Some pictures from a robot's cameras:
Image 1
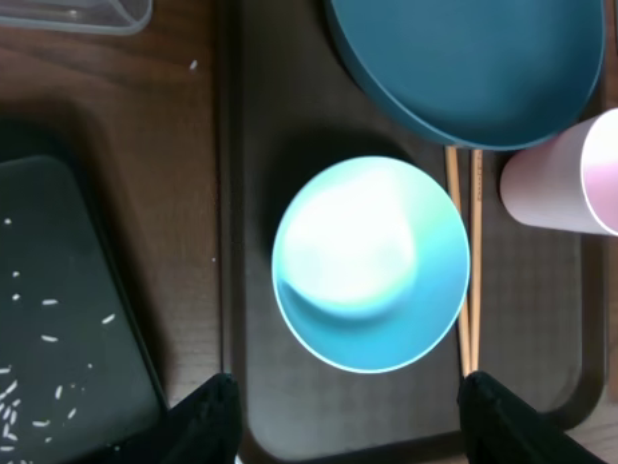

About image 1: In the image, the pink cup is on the right.
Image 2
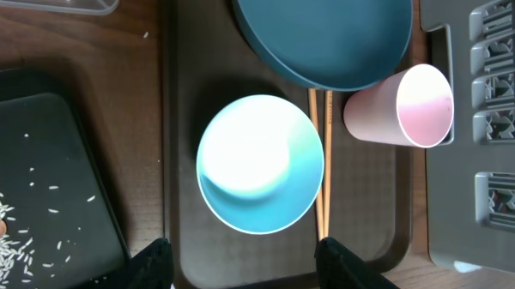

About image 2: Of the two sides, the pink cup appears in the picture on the right.
